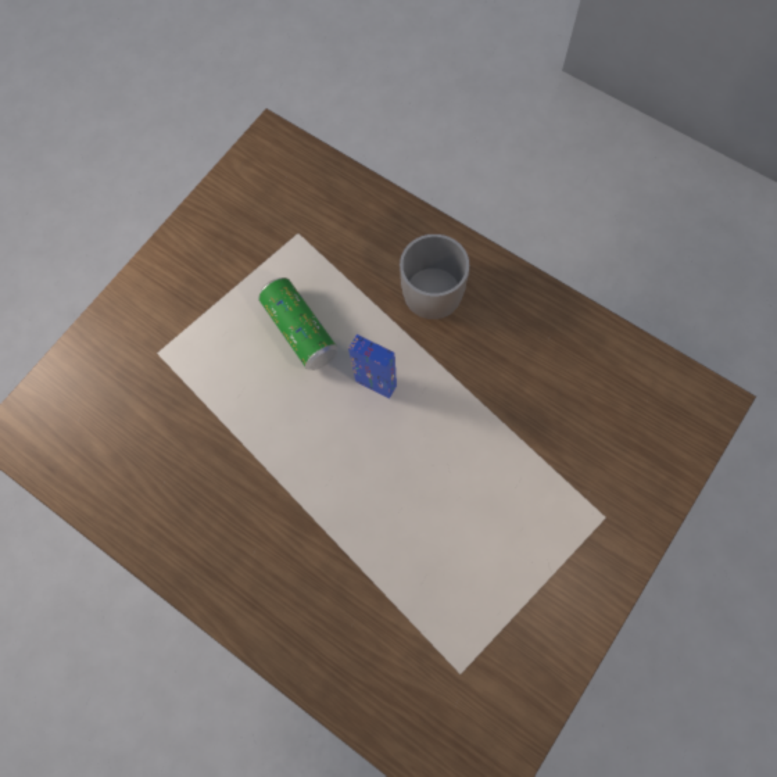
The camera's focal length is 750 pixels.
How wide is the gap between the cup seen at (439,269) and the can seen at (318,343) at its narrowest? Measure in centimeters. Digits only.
11.9
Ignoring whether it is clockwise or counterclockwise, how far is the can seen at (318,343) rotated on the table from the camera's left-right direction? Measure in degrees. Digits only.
56
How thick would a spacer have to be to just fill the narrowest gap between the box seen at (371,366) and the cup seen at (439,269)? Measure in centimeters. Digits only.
10.5
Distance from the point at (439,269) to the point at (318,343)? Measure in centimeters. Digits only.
22.1
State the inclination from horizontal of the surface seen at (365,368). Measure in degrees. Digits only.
90
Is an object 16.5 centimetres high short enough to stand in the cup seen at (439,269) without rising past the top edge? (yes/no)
No
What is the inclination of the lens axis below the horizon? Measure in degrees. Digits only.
71
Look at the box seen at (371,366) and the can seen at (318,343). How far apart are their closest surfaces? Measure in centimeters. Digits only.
3.9
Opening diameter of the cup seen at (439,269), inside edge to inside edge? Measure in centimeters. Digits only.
8.6
